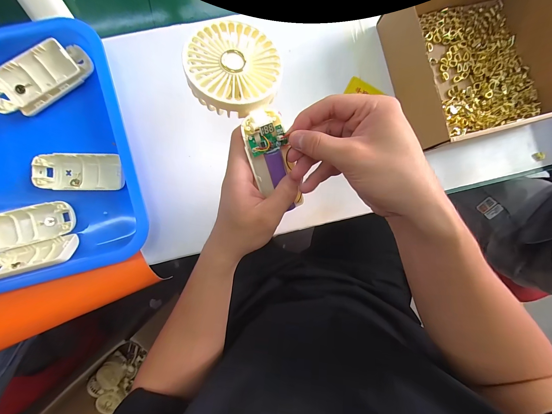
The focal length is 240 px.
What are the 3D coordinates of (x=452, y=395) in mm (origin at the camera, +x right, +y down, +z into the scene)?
(153, 163, 207)

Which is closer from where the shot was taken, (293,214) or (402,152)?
(402,152)

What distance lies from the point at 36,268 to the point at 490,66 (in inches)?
25.67

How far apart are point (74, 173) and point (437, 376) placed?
47.6cm

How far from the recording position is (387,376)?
0.242 m

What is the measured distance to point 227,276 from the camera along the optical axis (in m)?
0.265

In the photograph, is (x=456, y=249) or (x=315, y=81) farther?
(x=315, y=81)

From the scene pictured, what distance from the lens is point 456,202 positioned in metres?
0.585

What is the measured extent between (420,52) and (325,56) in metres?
0.121

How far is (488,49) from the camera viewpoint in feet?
1.148

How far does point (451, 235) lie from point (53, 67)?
0.479 m

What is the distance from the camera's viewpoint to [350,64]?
1.118ft

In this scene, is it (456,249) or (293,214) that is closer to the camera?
(456,249)

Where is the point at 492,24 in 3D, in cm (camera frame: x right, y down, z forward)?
(32.1, -27.1, 35.4)

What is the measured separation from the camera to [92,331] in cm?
82.9

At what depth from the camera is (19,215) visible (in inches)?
11.90

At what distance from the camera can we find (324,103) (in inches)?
8.11

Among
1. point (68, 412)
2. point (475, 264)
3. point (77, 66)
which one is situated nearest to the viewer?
point (475, 264)

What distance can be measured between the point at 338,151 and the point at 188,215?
0.241m

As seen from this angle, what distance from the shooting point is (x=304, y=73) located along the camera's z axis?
1.152 ft

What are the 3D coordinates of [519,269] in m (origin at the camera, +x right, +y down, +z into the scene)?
(0.556, 0.142, 0.546)

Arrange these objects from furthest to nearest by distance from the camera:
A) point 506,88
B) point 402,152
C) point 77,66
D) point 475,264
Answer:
point 506,88, point 77,66, point 475,264, point 402,152

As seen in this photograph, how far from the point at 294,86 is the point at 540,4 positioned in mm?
336
